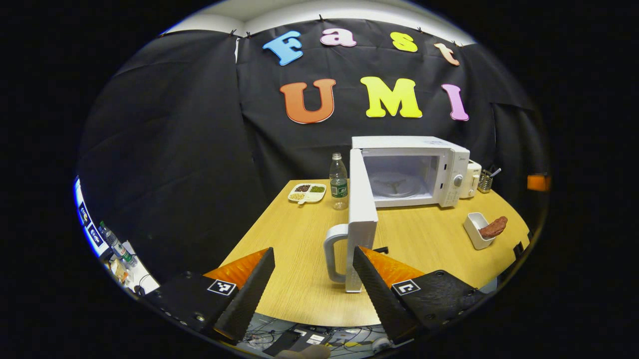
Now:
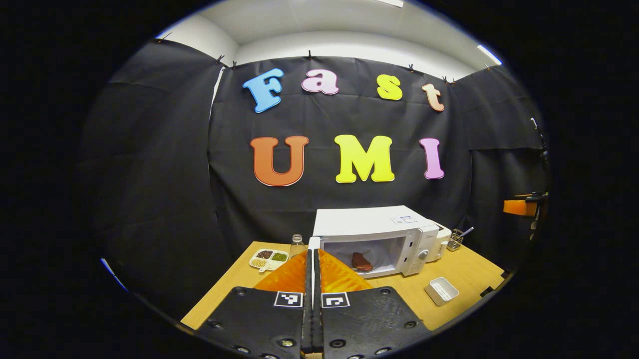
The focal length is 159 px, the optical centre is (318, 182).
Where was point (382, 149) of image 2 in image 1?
[407, 89]
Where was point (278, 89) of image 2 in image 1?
[298, 45]
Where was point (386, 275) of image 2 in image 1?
[424, 204]
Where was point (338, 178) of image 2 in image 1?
[368, 113]
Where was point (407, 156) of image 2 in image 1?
[431, 98]
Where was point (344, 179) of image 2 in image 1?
[374, 113]
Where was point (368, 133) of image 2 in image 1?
[392, 76]
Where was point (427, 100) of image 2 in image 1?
[442, 55]
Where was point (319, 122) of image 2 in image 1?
[343, 68]
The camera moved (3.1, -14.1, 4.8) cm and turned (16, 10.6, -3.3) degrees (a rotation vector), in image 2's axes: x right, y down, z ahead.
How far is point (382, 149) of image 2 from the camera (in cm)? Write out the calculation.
Same point in image 1: (407, 89)
Lens distortion: too large to triangulate
Depth by eye: about 81.2 cm
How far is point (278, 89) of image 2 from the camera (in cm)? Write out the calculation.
Same point in image 1: (298, 45)
Lens distortion: too large to triangulate
Depth by eye: about 74.2 cm
